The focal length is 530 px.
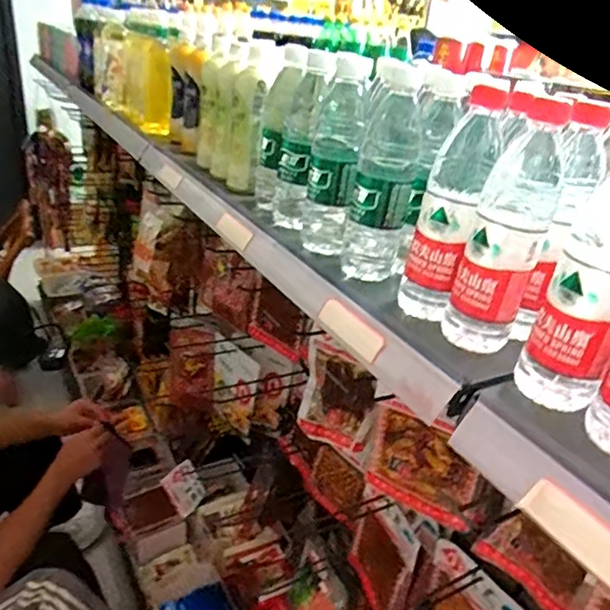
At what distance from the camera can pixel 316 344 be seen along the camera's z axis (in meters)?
0.86

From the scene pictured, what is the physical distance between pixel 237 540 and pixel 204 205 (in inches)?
38.80

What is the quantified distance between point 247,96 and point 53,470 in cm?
87.0

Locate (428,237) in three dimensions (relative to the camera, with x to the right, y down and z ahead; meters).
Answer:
(0.120, -0.065, 0.516)

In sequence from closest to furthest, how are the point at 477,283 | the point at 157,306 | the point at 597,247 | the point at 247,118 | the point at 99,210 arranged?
the point at 597,247, the point at 477,283, the point at 247,118, the point at 157,306, the point at 99,210

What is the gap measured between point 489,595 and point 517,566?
0.471 feet

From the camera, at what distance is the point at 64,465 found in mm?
1148

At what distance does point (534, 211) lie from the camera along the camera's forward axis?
452 mm

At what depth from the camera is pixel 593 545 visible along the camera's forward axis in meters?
0.34

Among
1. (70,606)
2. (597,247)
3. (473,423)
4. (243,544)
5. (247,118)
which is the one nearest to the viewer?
(597,247)

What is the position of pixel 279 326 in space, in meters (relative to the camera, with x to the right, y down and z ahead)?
(-0.056, 0.048, 1.170)

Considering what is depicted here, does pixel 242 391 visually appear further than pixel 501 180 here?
Yes

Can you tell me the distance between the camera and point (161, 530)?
1.47 m

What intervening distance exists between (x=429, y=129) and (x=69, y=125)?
7.653 ft

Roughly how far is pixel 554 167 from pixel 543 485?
0.824 feet

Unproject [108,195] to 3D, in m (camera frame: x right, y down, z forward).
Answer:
(-0.831, -0.465, 2.253)

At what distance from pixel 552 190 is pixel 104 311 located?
2.25 metres

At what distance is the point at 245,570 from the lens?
1.37 metres

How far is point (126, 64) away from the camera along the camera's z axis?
4.253ft

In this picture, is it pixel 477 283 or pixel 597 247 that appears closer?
pixel 597 247

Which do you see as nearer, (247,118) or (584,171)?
(584,171)

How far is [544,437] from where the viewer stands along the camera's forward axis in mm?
415

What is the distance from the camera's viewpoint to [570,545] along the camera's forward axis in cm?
35.2
